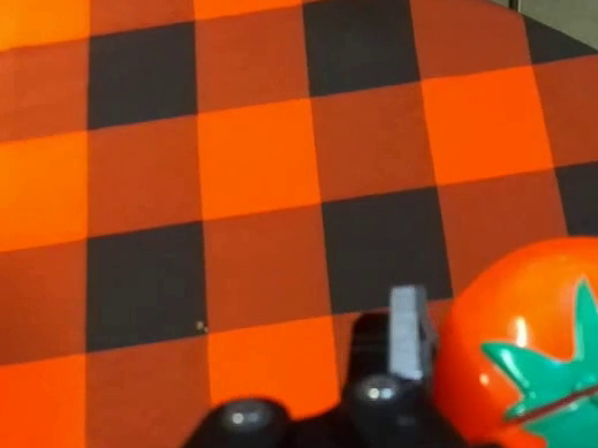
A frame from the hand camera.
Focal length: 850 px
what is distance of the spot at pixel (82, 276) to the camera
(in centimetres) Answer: Roughly 29.9 centimetres.
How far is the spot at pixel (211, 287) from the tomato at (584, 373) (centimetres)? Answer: Roughly 16.6 centimetres.
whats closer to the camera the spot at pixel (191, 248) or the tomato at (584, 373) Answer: The tomato at (584, 373).
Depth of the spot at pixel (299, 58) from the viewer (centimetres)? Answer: Roughly 31.8 centimetres.
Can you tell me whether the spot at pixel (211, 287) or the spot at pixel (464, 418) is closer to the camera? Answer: The spot at pixel (464, 418).
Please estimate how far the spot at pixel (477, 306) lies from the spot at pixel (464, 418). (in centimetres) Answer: Roughly 2.2 centimetres.
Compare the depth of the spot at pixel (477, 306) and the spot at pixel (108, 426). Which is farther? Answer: The spot at pixel (108, 426).
